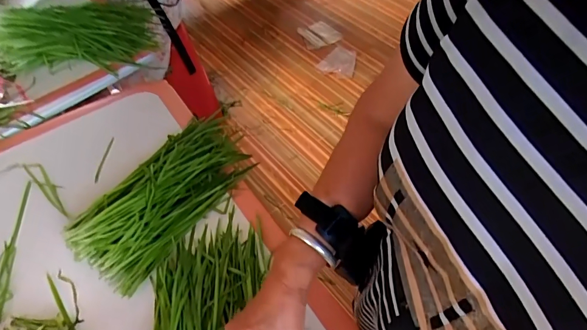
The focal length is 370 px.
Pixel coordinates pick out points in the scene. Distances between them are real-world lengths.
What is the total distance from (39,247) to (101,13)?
22.81 inches

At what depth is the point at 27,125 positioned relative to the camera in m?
0.790

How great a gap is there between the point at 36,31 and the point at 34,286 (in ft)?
1.953

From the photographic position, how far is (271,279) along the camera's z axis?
0.372 m

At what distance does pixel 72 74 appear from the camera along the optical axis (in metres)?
0.877

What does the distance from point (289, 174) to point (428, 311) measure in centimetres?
134.5

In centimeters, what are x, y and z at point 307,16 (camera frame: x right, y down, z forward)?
(8.5, -88.4, 222.8)

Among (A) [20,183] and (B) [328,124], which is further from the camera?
(B) [328,124]

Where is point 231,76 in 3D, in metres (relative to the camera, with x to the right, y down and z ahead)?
(-0.320, -0.454, 1.923)

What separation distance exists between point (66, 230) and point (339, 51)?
5.926 ft

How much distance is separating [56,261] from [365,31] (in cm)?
203.9

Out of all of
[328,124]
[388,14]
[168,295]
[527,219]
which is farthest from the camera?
[388,14]

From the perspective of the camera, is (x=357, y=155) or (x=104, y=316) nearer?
(x=357, y=155)

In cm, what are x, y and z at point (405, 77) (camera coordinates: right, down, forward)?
(10.1, -8.0, 34.0)

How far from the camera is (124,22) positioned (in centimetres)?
92.4

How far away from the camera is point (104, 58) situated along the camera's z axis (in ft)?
2.912

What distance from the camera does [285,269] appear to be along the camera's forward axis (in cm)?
37.1

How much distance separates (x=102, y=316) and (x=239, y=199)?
0.854ft

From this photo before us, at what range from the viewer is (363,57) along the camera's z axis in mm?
2076

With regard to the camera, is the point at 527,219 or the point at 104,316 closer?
the point at 527,219

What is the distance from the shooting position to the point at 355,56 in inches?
82.03

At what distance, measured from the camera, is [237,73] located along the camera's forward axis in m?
1.948

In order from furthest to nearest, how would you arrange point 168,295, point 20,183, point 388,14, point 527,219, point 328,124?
point 388,14 > point 328,124 > point 20,183 > point 168,295 > point 527,219
